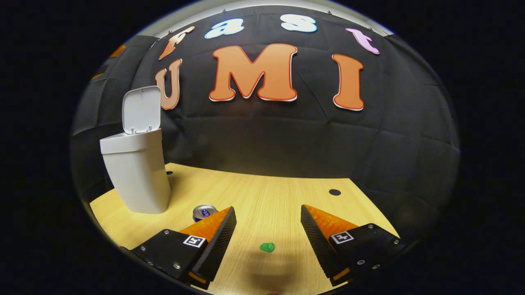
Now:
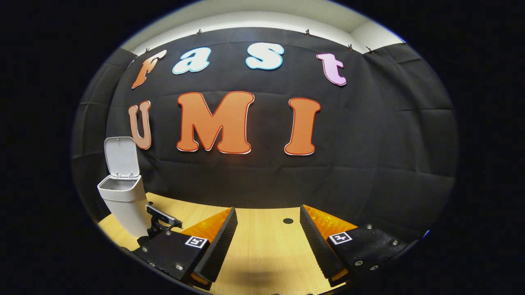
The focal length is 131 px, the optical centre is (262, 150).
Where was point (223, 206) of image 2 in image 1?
[255, 174]
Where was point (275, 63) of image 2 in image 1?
[310, 28]
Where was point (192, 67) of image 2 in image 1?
[227, 31]
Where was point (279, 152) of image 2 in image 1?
[327, 102]
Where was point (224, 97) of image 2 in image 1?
[264, 48]
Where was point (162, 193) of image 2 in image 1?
[185, 161]
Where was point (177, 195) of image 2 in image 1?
[202, 161]
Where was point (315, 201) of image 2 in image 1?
[361, 171]
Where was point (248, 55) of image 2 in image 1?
[282, 22]
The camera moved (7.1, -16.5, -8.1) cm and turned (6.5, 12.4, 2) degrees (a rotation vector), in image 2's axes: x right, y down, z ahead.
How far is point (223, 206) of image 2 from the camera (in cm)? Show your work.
In image 1: (255, 174)
Lens distortion: too large to triangulate
Depth ≈ 64.0 cm
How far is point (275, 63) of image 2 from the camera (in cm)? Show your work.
In image 1: (310, 28)
Lens distortion: too large to triangulate
Depth ≈ 49.2 cm
